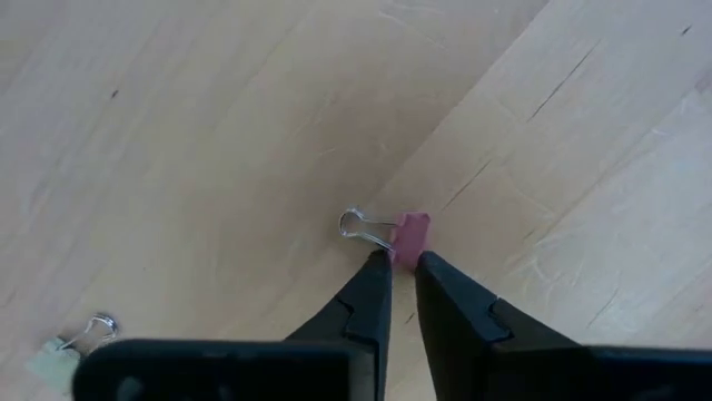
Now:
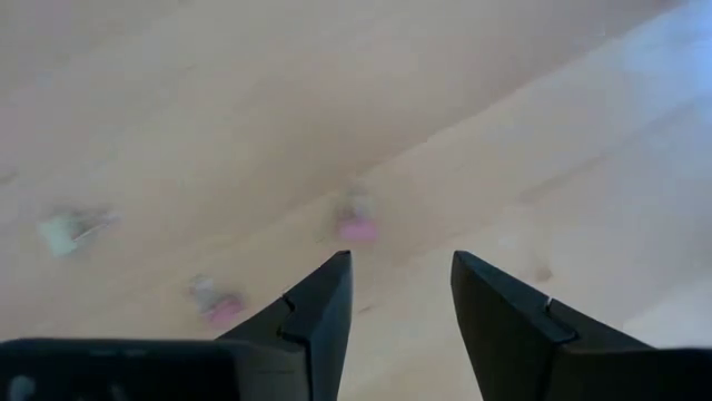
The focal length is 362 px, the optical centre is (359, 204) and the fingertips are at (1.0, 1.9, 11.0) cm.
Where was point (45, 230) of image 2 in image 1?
[35, 368]
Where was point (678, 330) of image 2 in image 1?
out of view
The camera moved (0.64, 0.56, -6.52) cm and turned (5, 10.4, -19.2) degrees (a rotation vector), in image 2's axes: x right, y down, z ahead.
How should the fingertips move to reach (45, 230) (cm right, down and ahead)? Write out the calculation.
Match in image 1: (35, 368)
Lens distortion: small
With the camera's turn undone = (35, 368) rotated by (-5, -10.4, 19.2) degrees = (-181, 288)
Parallax in x = -181 - 45 = -226 px
Pixels from centre = -181 - 359 = -540 px
Depth = (focal length * move right - pixels from centre * move ahead) / parallax = (362 * 0.64 - (-540) * (-6.52)) / (-226) = (231.68 - 3520.8) / (-226) = -3289.12 / (-226) = 14.6 cm
Right of the camera: about -12.9 cm
Down from the camera: about 1.1 cm
From the fingertips = (right, down, depth) - fingertips = (-12.9, 1.1, 14.6) - (1.0, 1.9, 11.0) = (-13.9, -0.8, 3.6) cm
Would the fingertips close on that exact spot? no
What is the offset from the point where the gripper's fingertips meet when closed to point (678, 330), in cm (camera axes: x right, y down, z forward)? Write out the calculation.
Match in image 1: out of view, so can't triangulate
Depth by eye: about 21.6 cm
Right of the camera: about 19.3 cm
Down from the camera: about 7.6 cm
From the fingertips = (right, down, depth) - fingertips = (19.3, 7.6, 21.6) - (1.0, 1.9, 11.0) = (18.3, 5.7, 10.6) cm
Would the fingertips close on that exact spot? no
